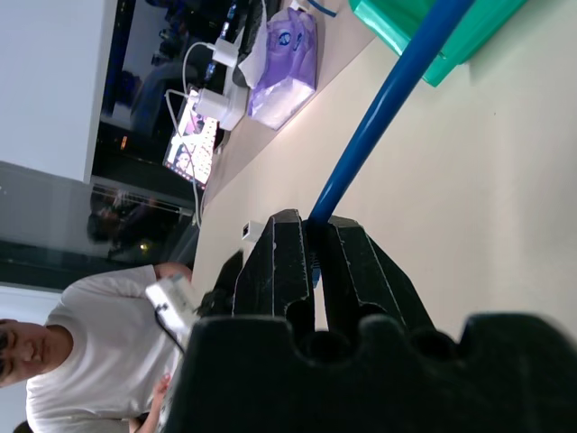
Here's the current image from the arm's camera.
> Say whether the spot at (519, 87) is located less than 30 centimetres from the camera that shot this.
Yes
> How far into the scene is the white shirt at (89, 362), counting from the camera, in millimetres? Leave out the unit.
912
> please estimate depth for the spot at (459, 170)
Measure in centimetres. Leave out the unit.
20.2
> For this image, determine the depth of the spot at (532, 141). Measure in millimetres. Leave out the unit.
167
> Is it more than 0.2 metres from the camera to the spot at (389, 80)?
No
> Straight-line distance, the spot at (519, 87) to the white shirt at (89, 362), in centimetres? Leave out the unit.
105.8
